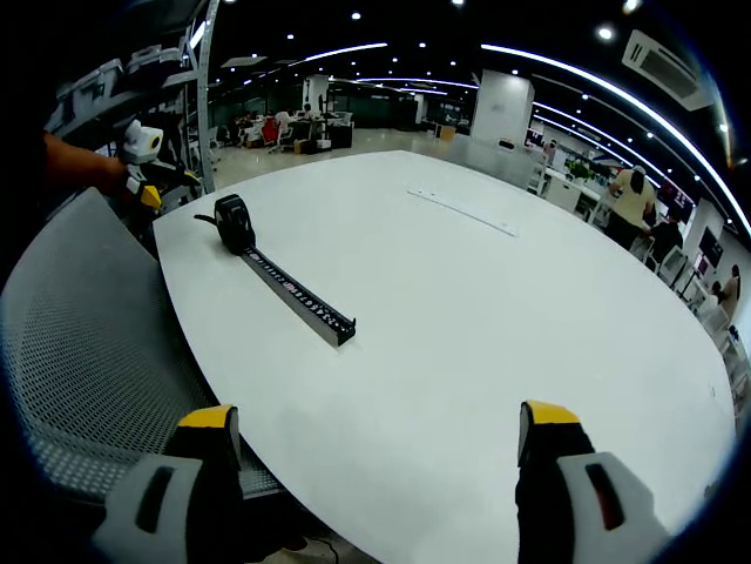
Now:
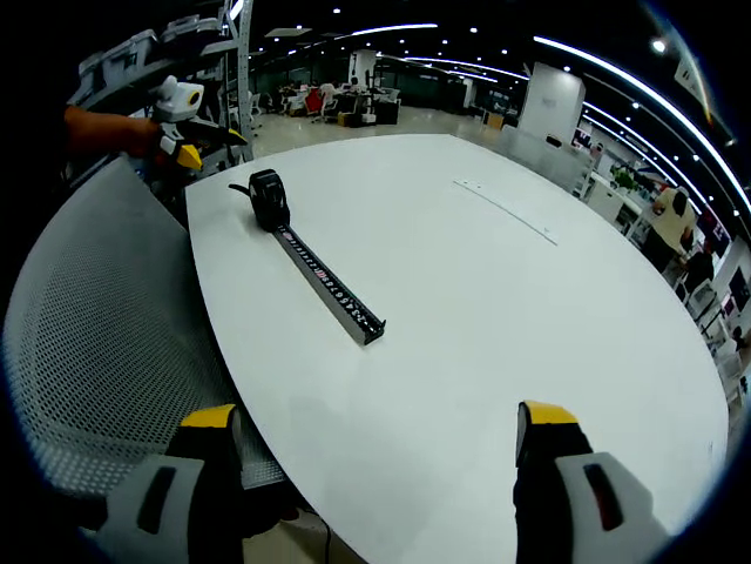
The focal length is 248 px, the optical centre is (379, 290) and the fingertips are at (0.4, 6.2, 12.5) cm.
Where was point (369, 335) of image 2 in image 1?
[342, 335]
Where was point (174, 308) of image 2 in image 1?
[150, 331]
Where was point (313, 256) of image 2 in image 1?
[281, 272]
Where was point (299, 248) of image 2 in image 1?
[267, 266]
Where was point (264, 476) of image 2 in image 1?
[260, 486]
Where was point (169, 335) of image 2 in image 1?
[148, 353]
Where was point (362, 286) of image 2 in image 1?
[329, 293]
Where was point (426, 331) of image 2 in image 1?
[397, 329]
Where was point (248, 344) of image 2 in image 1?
[225, 358]
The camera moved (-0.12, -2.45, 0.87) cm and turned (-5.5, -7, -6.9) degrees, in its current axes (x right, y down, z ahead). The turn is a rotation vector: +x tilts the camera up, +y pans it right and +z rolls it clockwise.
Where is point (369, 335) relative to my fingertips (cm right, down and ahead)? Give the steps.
In image 1: (342, 335)
Lens distortion: small
With the camera's turn undone = (342, 335) rotated by (5.5, 7, 6.9) degrees = (369, 308)
Parallax in y = 308 − 335 = -27 px
Pixels from centre = 308 − 290 = 18 px
Depth = (focal length × move down − pixels from centre × move ahead) ÷ parallax = (248 × (-2.45) − 18 × 0.87) ÷ (-27) = (-607.6 − 15.66) ÷ (-27) = -623.26 ÷ (-27) = 23.1 cm
Right of the camera = (x − centre x) × depth ÷ focal length = (369 − 379) × 23.1 ÷ 248 = -0.9 cm
Down from the camera = (y − centre y) × depth ÷ focal length = (335 − 290) × 23.1 ÷ 248 = 4.2 cm
Offset = (right, down, depth) − fingertips = (-0.9, 4.2, 23.1) − (0.4, 6.2, 12.5) = (-1.3, -2.0, 10.6) cm
Between the fingers? no
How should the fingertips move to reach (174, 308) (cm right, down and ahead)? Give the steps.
In image 1: (150, 331)
Lens distortion: large, but it mostly cancels out here
With the camera's turn undone = (150, 331) rotated by (5.5, 7, 6.9) degrees = (200, 281)
Parallax in y = 281 − 308 = -27 px
Pixels from centre = 281 − 290 = -9 px
Depth = (focal length × move down − pixels from centre × move ahead) ÷ parallax = (248 × (-2.45) − (-9) × 0.87) ÷ (-27) = (-607.6 − (-7.83)) ÷ (-27) = -599.77 ÷ (-27) = 22.2 cm
Right of the camera ≈ -24.7 cm
Down from the camera ≈ 2.1 cm
Offset = (right, down, depth) − fingertips = (-24.7, 2.1, 22.2) − (0.4, 6.2, 12.5) = (-25.1, -4.1, 9.7) cm
Between the fingers? no
